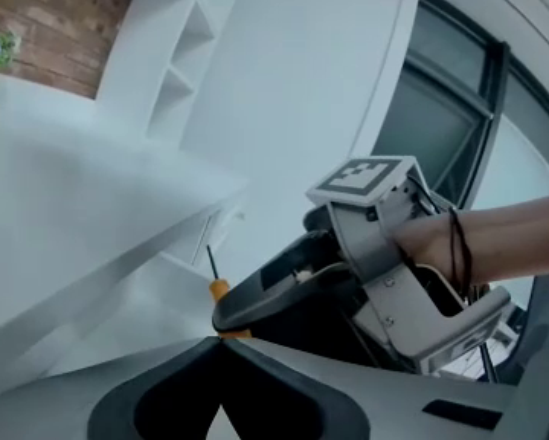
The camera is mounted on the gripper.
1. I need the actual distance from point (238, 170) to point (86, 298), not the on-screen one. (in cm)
Close to 115.6 cm.
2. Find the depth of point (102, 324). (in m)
Close to 0.228 m.
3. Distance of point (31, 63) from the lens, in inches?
It's 13.0 in away.
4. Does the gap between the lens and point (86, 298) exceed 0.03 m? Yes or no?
yes
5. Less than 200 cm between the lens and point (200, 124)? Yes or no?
yes
